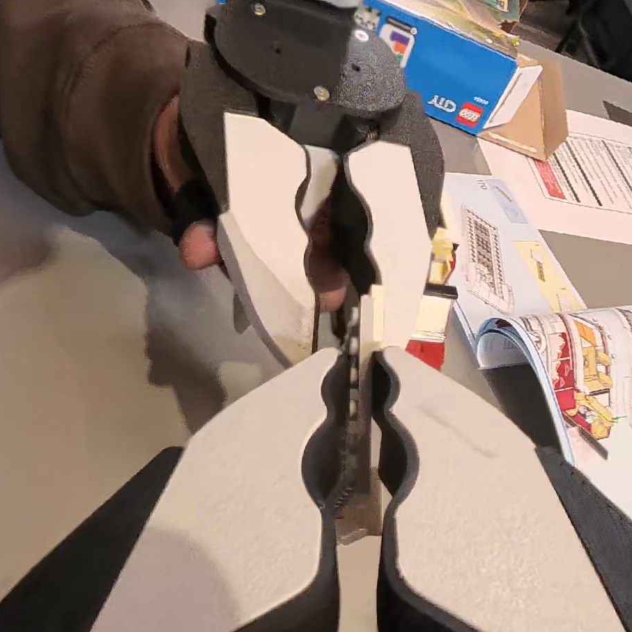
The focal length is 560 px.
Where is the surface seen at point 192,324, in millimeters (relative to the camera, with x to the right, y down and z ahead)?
(-70, 8, 336)

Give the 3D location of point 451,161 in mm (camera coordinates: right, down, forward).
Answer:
(126, -135, 524)

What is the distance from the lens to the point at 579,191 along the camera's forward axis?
0.555m

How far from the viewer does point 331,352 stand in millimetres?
124

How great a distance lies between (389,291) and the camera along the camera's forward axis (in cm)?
17.9

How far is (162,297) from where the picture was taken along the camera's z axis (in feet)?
1.125

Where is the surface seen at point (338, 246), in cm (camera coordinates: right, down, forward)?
(0.9, -2.3, 20.8)

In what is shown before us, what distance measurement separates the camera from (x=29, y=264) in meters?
0.335

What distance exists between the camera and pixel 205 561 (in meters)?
0.073

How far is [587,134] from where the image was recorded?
2.093 feet

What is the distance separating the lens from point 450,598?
65 millimetres

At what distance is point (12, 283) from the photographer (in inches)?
12.75
